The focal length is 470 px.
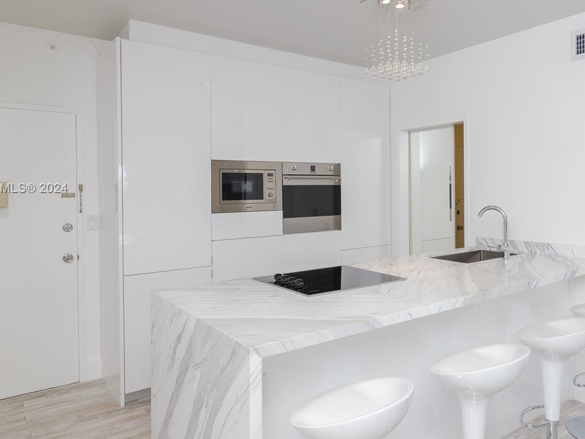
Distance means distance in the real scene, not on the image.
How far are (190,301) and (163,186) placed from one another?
4.85 ft

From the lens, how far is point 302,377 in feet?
6.30

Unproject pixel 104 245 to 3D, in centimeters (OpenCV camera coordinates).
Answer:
(-139, 18, 378)

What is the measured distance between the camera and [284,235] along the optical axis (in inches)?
154

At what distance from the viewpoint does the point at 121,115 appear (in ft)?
10.6

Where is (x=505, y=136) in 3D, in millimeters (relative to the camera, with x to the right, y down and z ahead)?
(1675, -648, 3480)

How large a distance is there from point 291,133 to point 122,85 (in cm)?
131

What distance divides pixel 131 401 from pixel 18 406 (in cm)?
77

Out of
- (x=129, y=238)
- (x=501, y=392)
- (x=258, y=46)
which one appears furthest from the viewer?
(x=258, y=46)

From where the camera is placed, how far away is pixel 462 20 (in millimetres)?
3098

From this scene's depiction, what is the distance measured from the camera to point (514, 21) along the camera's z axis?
3.09 metres

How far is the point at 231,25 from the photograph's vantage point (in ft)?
11.2

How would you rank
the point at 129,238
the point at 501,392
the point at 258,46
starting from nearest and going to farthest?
the point at 501,392
the point at 129,238
the point at 258,46

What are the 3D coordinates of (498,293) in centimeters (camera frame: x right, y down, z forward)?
(95, 34, 210)

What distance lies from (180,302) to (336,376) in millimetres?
730

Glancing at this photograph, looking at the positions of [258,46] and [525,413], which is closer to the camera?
[525,413]

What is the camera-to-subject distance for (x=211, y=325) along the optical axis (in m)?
1.76

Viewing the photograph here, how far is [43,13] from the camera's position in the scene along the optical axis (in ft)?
10.8

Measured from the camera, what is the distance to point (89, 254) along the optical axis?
12.9ft

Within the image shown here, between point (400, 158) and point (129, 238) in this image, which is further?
point (400, 158)

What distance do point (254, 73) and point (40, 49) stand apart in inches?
61.1

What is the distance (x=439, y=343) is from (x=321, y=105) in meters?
2.42

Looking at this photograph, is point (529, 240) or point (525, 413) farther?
point (529, 240)
